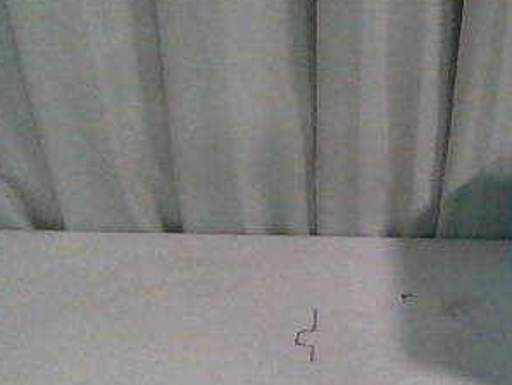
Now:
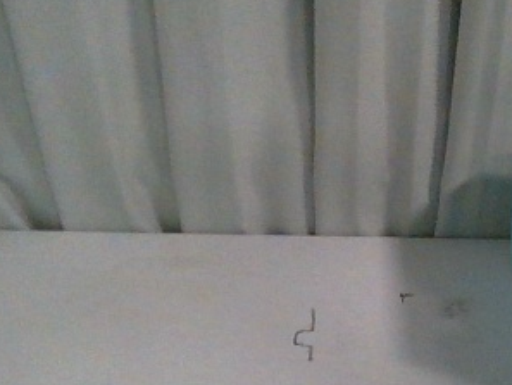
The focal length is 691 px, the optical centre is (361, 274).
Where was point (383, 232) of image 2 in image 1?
[385, 232]
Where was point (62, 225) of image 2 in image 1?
[65, 225]
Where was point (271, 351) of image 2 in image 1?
[272, 351]
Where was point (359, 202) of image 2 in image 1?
[360, 203]
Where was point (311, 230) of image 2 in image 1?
[312, 230]
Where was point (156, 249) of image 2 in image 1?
[157, 249]
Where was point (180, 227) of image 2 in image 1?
[181, 227]
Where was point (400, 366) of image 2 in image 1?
[402, 366]
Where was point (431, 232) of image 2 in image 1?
[433, 232]
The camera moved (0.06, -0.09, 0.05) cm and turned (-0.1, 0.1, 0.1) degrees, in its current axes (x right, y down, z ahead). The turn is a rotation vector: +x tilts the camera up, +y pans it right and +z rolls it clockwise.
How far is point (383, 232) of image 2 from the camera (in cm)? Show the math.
Match in image 1: (385, 232)
Lens distortion: small
With the camera's turn undone = (385, 232) rotated by (0.1, -0.1, -0.1) degrees = (384, 231)
Shift in x = 384 - 383 = 1 px, too small to triangulate
Depth: about 68.9 cm
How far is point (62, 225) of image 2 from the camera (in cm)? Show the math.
Match in image 1: (65, 225)
Lens distortion: small
With the camera's turn undone = (65, 225) rotated by (0.1, -0.1, -0.1) degrees = (63, 224)
Shift in x = 63 - 62 = 1 px, too small to triangulate
Depth: about 69.0 cm
